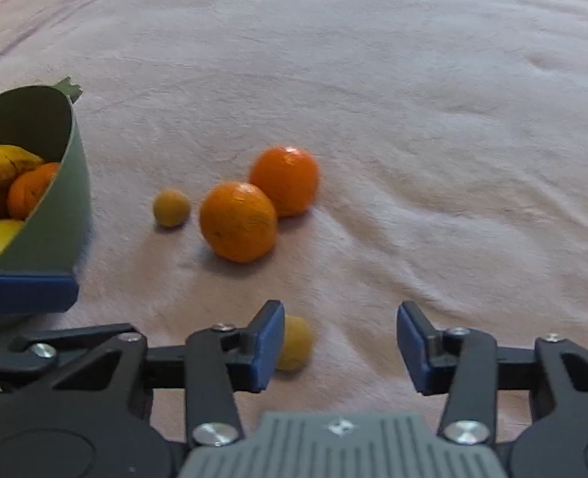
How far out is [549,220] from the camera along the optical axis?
0.248 meters

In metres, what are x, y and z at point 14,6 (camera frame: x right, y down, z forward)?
(-0.704, -0.538, 0.765)

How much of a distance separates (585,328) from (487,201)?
10.8cm

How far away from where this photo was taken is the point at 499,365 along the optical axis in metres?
0.082

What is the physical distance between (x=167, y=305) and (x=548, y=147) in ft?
0.985

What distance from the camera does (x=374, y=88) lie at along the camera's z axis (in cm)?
36.1

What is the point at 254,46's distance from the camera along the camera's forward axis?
436mm

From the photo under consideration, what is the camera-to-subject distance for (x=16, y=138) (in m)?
0.299

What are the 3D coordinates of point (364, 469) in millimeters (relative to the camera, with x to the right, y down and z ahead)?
(9, 31, 51)

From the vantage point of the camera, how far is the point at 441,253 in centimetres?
24.4

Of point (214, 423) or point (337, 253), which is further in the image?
point (337, 253)

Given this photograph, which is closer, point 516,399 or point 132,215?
point 516,399

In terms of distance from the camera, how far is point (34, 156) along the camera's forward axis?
0.978 ft

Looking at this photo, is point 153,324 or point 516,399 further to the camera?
point 153,324

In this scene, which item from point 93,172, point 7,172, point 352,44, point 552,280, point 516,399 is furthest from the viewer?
point 352,44

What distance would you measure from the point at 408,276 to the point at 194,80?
0.293m

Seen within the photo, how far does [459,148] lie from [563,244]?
0.109 m

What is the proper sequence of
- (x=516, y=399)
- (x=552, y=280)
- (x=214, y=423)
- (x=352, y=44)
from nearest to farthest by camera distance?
1. (x=214, y=423)
2. (x=516, y=399)
3. (x=552, y=280)
4. (x=352, y=44)

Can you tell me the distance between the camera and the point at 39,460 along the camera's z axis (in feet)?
0.158

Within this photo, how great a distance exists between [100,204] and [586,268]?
13.37 inches

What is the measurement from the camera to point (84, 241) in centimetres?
27.3

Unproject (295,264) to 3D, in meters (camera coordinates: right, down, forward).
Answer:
(0.001, 0.015, 0.252)

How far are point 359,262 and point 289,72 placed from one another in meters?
0.230
